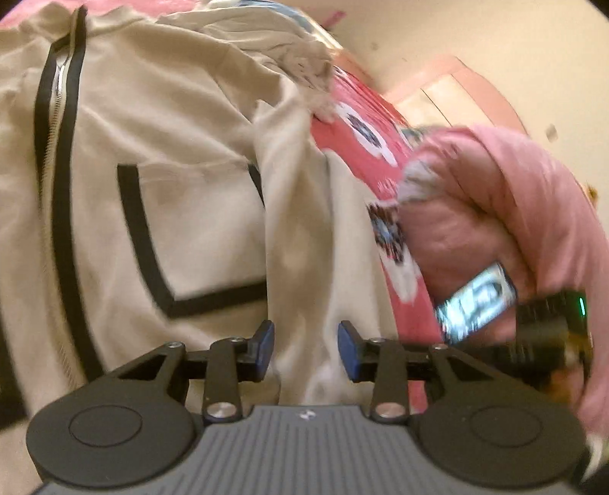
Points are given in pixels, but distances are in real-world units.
**Question:** Give me the direct distance from the spot at (x=443, y=477) to the spot at (x=103, y=109).
**Answer:** 273mm.

**Question:** Give me the direct distance from the beige jacket at (x=182, y=213) to the spot at (x=169, y=57).
**Answer:** 211mm.

**Question:** Give me the direct distance from the spot at (x=122, y=345) to the spot at (x=235, y=153).
**Answer:** 172mm.

**Question:** Give me the direct distance from the spot at (x=509, y=187) to the spot at (x=460, y=356).
**Answer:** 400mm.

